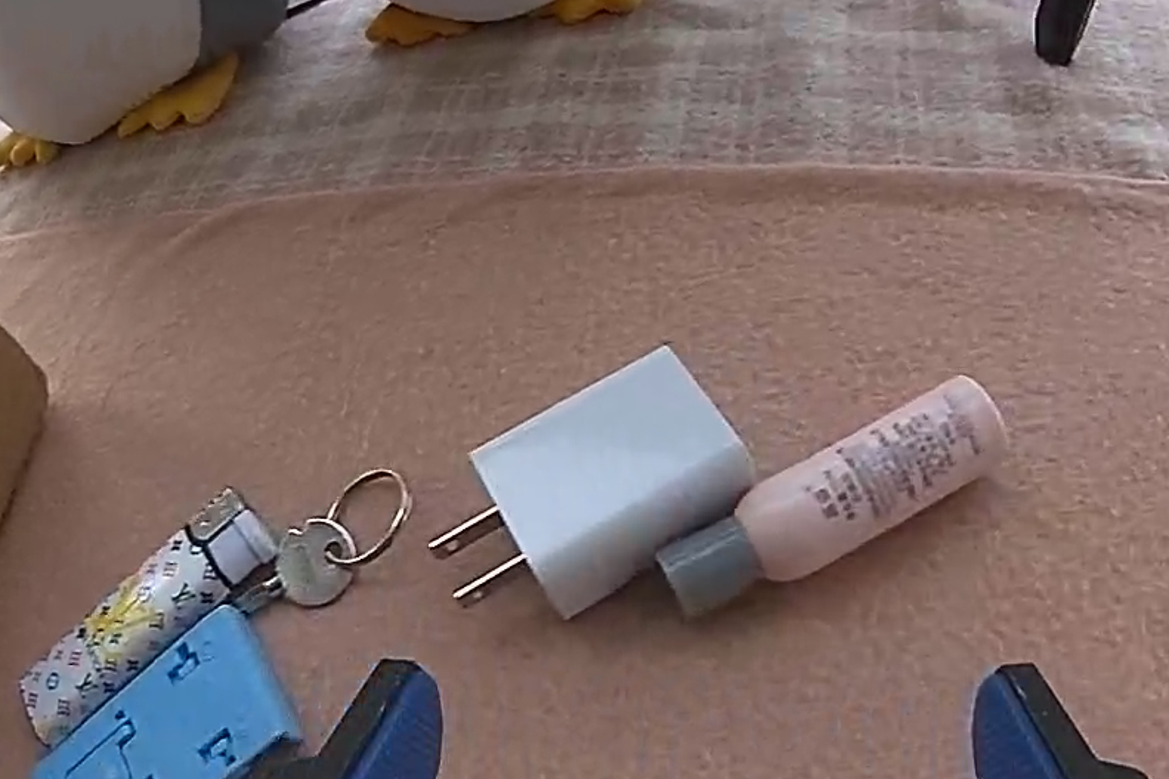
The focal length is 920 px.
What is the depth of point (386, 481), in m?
0.204
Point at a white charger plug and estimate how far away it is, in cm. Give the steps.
Pixel: (628, 458)
Edges: (534, 417), (632, 574)
Size in the image = sqrt((632 - 534)**2 + (574 - 417)**2) = 185 px
Actual size ~ 3.6 cm
Depth = focal length * actual size / size in the image = 920 * 3.6 / 185 = 17.9 cm
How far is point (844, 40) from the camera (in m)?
0.274
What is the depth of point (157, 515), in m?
0.208
